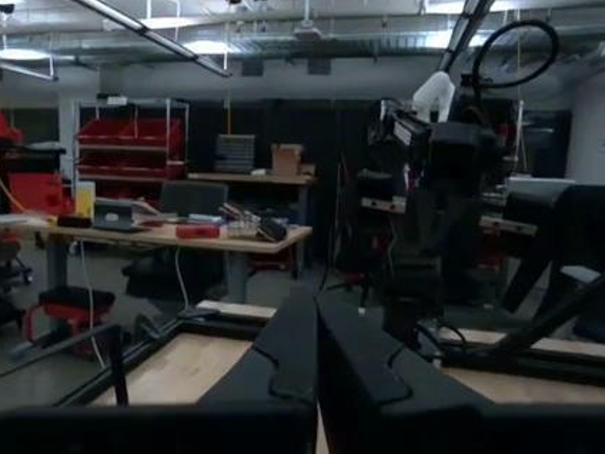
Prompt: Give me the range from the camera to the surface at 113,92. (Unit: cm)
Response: 536.4 cm.

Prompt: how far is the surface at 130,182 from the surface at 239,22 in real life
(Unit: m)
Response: 2.152 m.

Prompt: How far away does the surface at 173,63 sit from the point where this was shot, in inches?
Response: 211.8 in.

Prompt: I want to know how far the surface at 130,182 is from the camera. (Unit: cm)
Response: 519.2 cm.

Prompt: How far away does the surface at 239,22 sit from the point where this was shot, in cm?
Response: 503.8 cm.

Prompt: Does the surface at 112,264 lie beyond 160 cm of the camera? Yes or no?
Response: Yes.

